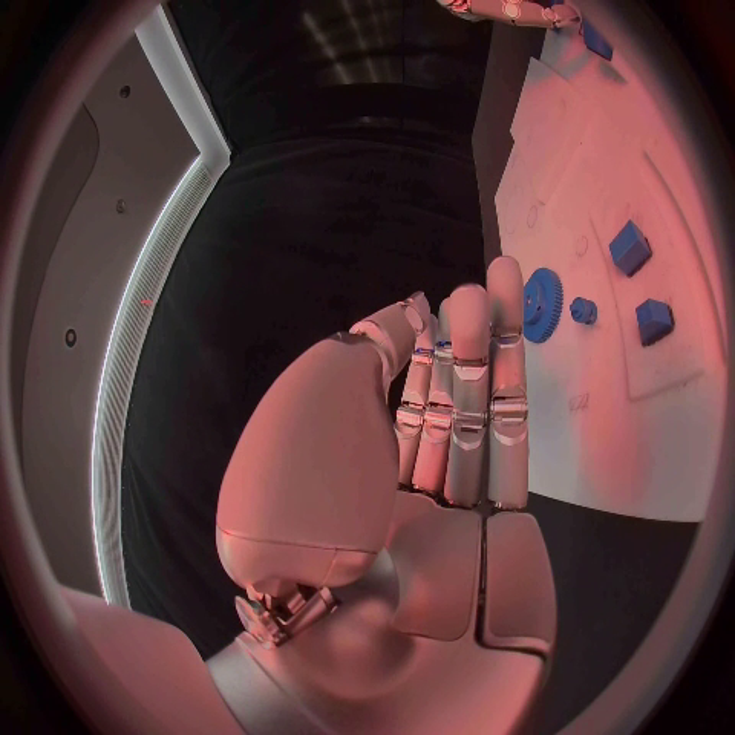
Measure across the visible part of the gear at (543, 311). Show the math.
Real size ≈ 5.6 cm
Edge pixels: (543, 268), (543, 342)
Size in pixels = 342 − 268 = 74 px
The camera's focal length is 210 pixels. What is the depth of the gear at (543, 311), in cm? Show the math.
Depth = focal length × real size ÷ size in pixels = 210 × 5.6 ÷ 74 = 15.9 cm
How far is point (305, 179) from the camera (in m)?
0.793
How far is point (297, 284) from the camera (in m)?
0.676
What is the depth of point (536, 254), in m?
0.171
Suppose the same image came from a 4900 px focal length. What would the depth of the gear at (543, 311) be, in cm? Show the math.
Depth = focal length × real size ÷ size in pixels = 4900 × 5.6 ÷ 74 = 370.8 cm
